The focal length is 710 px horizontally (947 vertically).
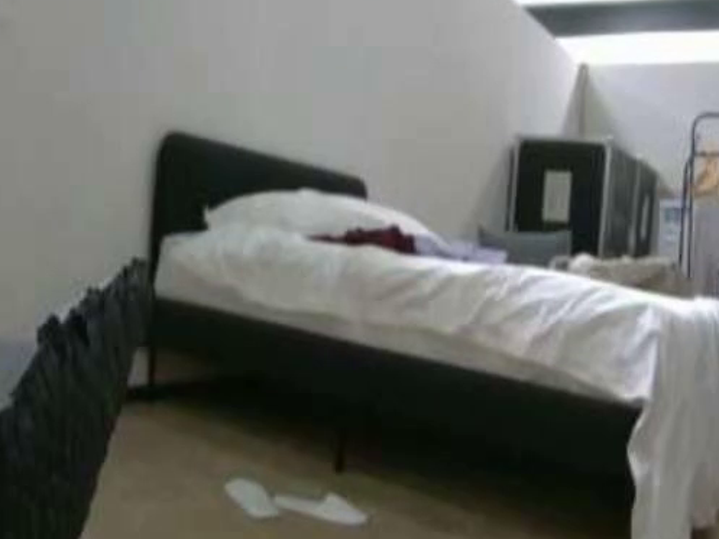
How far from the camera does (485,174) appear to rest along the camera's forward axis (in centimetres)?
520.9

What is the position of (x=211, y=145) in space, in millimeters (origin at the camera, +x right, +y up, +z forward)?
(-611, 387, 2929)

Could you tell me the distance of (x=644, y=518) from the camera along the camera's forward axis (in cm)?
166.6

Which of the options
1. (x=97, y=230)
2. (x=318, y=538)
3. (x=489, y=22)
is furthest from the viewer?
(x=489, y=22)

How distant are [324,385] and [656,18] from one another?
7.066 m

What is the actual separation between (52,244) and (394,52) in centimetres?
222.7

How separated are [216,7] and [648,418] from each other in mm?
2131

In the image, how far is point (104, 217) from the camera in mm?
2601

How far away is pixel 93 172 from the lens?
255.4cm

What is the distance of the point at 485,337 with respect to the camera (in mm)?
1938

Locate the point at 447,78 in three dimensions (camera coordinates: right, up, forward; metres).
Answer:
(0.578, 0.938, 4.582)

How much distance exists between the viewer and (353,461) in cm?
238.9

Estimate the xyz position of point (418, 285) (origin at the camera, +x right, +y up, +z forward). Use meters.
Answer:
(0.177, -0.035, 2.088)

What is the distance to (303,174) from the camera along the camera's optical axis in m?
3.428

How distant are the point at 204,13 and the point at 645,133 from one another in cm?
464.9

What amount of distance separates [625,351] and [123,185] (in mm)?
1851

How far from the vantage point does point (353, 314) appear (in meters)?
2.200

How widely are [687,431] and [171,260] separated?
1.855m

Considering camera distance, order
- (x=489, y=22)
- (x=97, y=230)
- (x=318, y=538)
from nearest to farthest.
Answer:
1. (x=318, y=538)
2. (x=97, y=230)
3. (x=489, y=22)

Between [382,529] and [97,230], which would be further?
[97,230]

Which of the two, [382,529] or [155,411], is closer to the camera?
[382,529]

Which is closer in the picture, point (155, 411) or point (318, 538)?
point (318, 538)

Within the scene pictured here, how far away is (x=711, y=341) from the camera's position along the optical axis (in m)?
2.111
